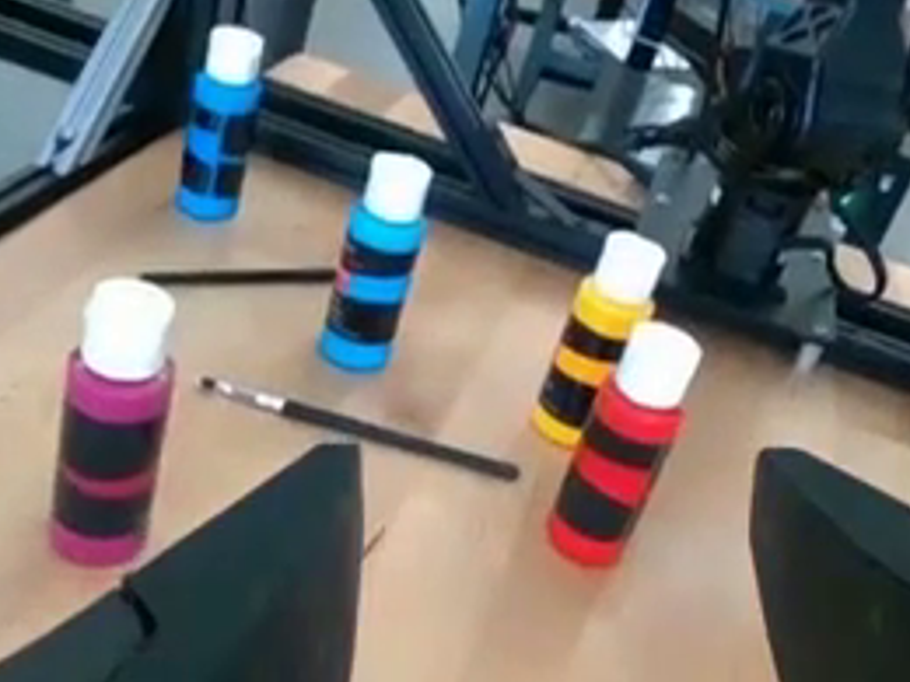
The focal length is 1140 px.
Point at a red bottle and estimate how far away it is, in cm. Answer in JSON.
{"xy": [628, 438], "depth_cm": 42.8}
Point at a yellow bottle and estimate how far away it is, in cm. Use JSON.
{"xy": [603, 295], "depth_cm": 48.8}
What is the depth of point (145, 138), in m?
0.681
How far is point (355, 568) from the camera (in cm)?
10.2
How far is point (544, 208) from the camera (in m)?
0.679
